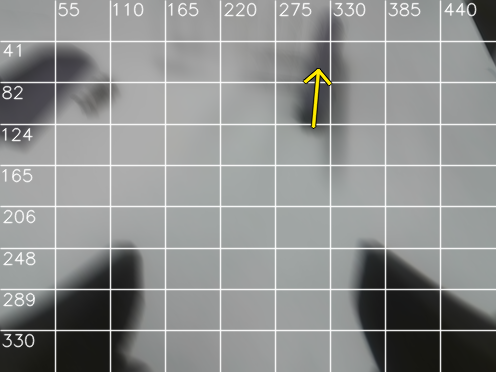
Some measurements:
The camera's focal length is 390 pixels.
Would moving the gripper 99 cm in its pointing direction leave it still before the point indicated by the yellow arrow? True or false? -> False
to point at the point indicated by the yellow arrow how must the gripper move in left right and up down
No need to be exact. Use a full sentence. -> The in-plane displacement between the gripper axis and the point indicated by the yellow arrow amounts to 10 cm to the right and 2 cm up.
